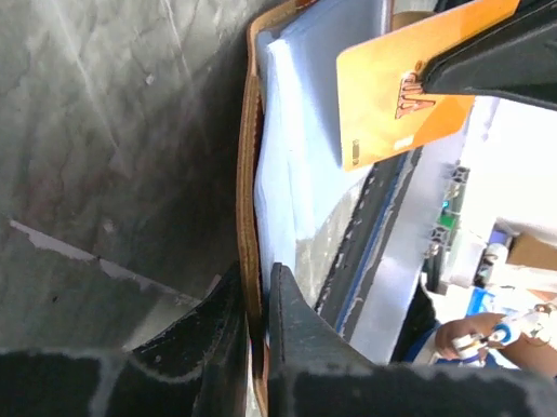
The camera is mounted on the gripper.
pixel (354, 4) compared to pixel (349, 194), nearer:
pixel (354, 4)
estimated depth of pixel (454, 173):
84.0 cm
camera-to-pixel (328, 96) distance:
16.9 cm
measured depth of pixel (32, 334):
10.1 cm
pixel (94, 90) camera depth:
9.8 cm
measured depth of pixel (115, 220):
11.4 cm
